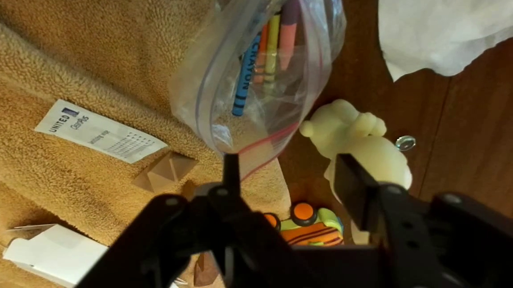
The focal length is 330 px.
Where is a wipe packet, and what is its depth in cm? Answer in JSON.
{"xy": [99, 133], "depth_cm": 23.7}
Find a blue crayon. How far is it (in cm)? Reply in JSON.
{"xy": [247, 77], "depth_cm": 22.4}
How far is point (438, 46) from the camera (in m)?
0.242
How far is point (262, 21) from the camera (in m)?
0.166
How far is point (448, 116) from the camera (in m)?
0.304
